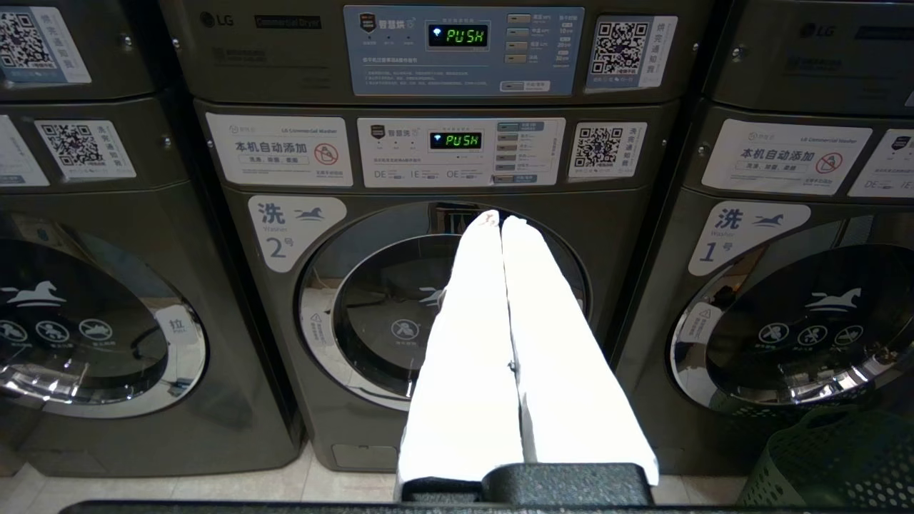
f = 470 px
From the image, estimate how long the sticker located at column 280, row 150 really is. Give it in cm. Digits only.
18.3
